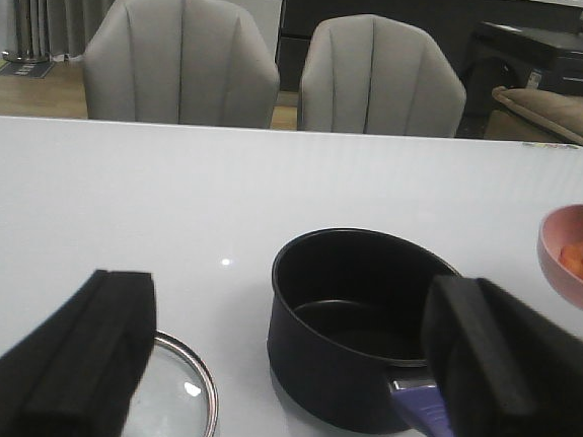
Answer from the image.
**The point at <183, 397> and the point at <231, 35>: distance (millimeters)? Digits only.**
1093

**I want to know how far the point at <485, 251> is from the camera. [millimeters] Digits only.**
652

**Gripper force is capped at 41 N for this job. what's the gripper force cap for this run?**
The gripper force cap is 41 N.

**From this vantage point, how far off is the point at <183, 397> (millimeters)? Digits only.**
398

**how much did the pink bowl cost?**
Can't tell from a photo.

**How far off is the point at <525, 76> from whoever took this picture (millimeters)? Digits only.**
2012

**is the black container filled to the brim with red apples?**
No, it isn't.

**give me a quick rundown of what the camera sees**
A white table with a black pot-like container, a round clear or silvery disc with a metallic rim, a pink bowl at the right edge and two light grey chairs behind, with dark gripper fingers in the foreground.

